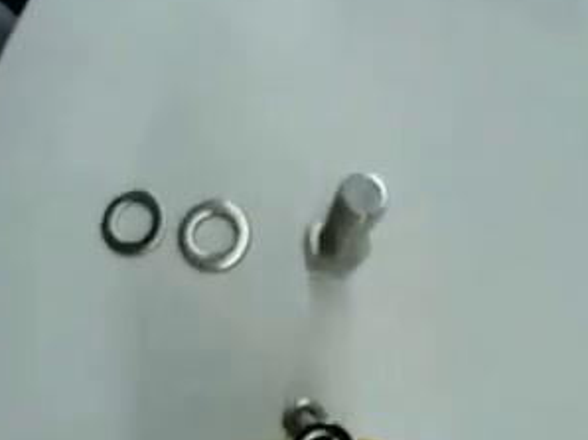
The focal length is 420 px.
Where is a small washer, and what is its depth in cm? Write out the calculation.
Position in the image: (208, 210)
Endpoints: (180, 235), (249, 235)
Size in the image = 249 − 180 = 69 px
True size ≈ 3.4 cm
Distance from the camera = focal length × true size ÷ size in the image = 420 × 3.4 ÷ 69 = 20.7 cm
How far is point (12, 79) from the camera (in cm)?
21.6
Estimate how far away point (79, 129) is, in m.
0.21
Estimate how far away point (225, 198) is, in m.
0.20
